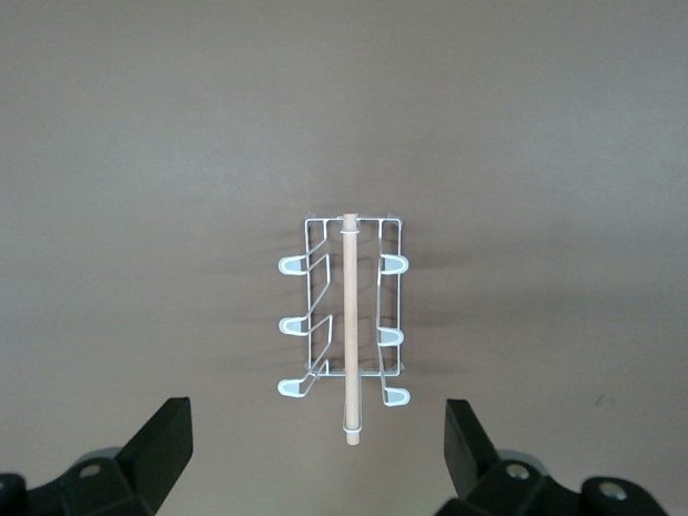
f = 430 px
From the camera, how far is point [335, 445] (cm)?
65.7 centimeters
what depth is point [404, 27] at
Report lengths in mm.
567 millimeters
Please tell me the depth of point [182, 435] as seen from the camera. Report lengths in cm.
14.4 centimeters
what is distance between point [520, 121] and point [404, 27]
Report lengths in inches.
7.9 inches
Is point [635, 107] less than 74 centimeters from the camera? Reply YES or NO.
YES
